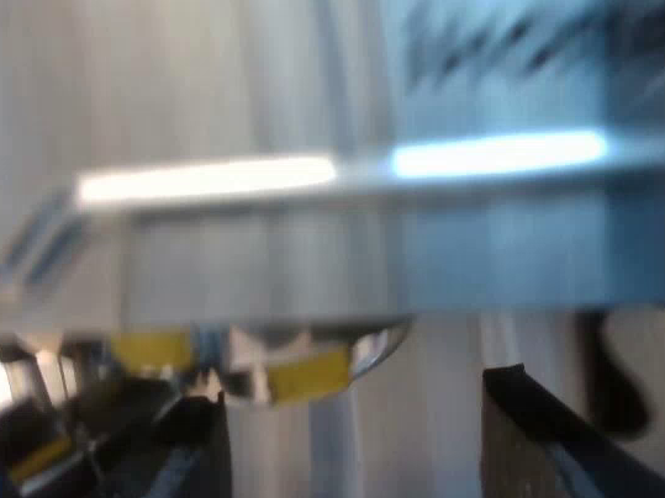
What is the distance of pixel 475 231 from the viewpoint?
7.6cm

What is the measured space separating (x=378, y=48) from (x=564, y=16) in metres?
0.016

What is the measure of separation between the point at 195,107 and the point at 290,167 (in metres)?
0.011

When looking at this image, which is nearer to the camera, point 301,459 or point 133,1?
point 133,1

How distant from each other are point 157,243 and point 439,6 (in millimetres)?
37

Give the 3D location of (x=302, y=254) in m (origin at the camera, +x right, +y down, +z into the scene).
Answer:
(-0.003, 0.001, 0.078)

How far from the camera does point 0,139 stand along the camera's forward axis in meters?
0.077

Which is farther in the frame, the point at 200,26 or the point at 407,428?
the point at 407,428

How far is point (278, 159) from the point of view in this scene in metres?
0.075

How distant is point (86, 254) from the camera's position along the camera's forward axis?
0.081 metres

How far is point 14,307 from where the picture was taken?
0.277 feet

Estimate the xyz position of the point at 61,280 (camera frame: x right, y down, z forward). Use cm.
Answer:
(-2.9, 0.3, 8.3)

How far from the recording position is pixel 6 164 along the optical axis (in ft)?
0.257

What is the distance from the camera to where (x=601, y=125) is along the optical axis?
0.230 ft

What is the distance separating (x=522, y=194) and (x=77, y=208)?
0.045m

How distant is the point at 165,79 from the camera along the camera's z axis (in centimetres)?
7.3
